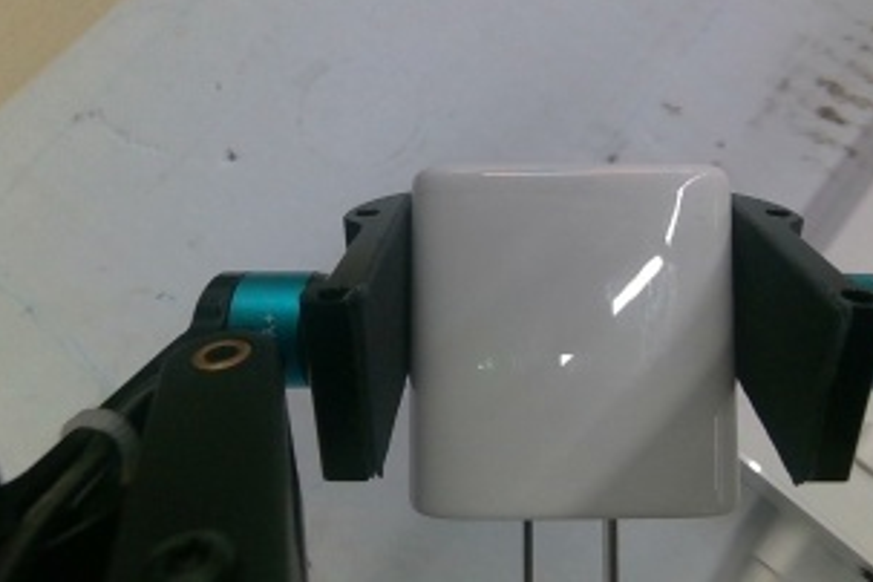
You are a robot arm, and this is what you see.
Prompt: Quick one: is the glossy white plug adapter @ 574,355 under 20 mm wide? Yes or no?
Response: no

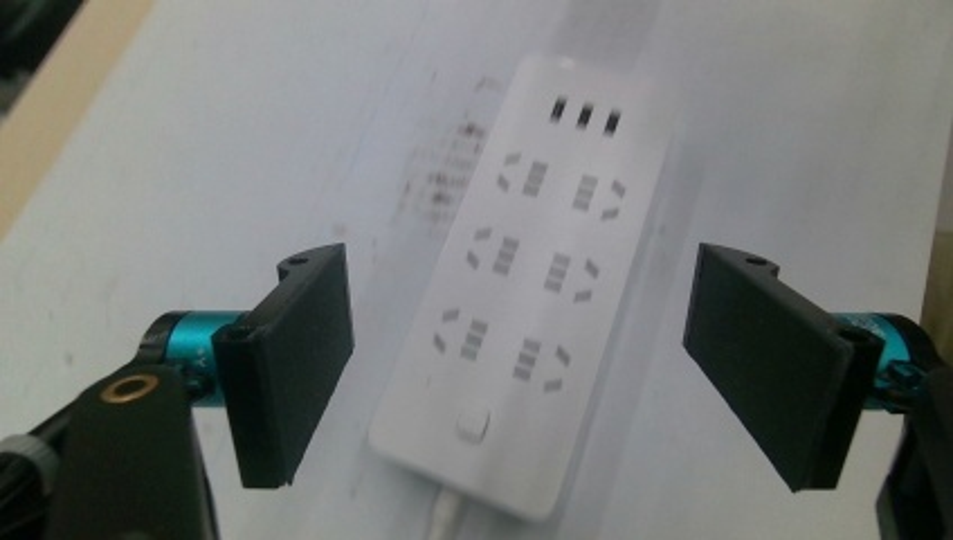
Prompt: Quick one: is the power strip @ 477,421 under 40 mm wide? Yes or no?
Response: no

